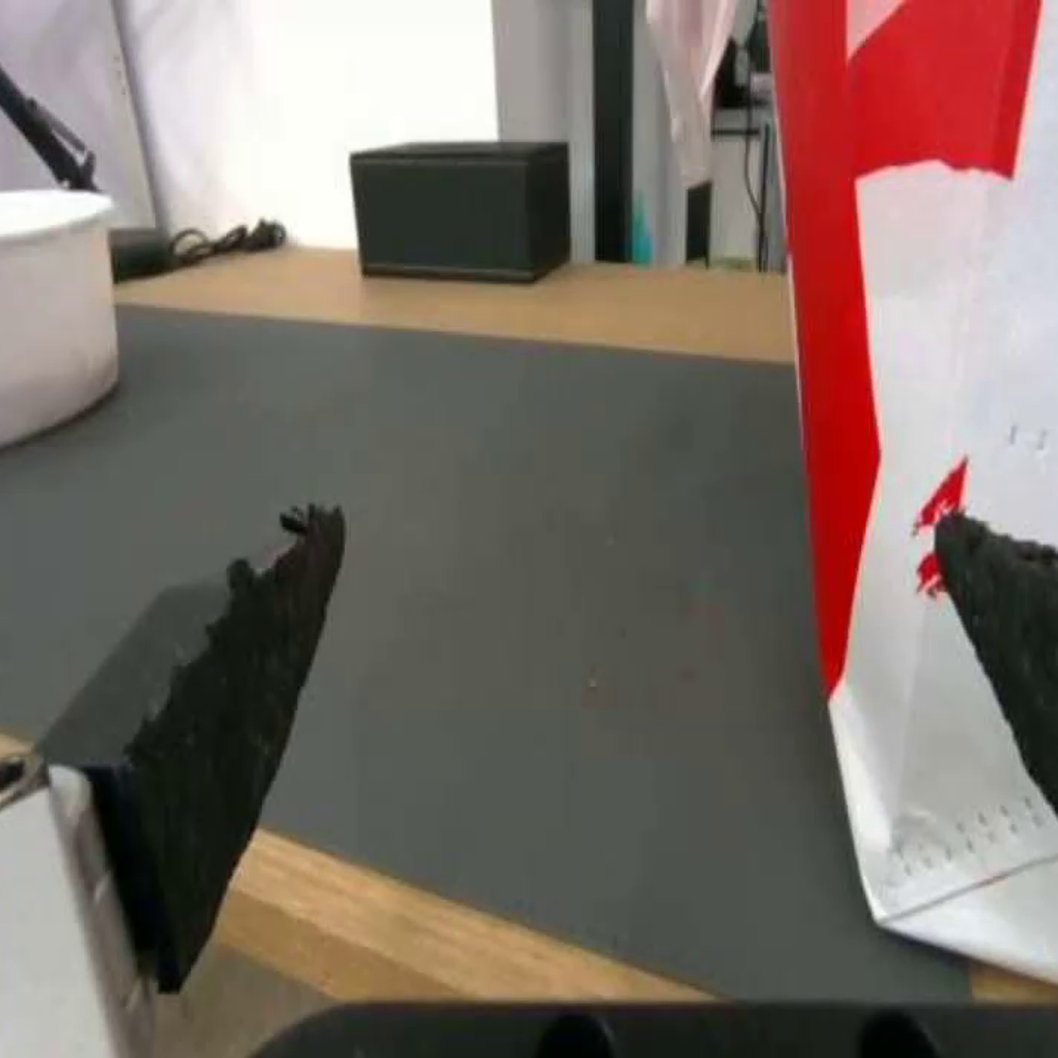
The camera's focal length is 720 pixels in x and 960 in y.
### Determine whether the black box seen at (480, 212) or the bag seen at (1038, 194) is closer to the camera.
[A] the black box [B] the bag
B

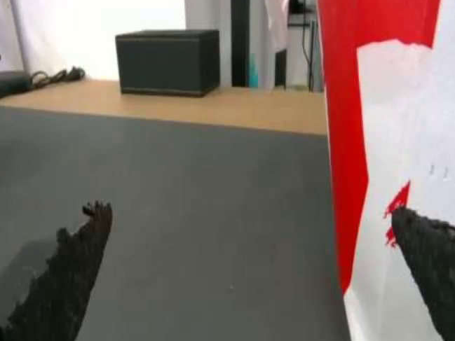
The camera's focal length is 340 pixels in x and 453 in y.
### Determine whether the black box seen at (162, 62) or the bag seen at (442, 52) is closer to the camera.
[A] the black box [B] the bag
B

